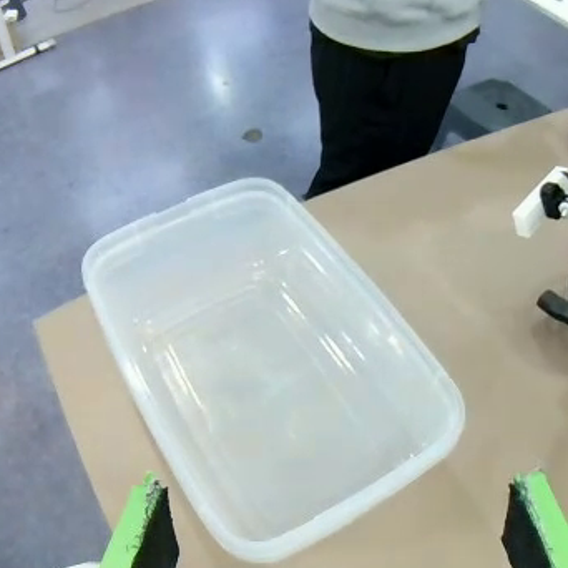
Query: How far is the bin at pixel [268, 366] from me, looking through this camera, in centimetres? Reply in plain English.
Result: The distance between the lens and the bin at pixel [268, 366] is 58.3 centimetres.
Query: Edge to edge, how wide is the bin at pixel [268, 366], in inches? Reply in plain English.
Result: From the image, the width of the bin at pixel [268, 366] is estimated at 8.5 inches.
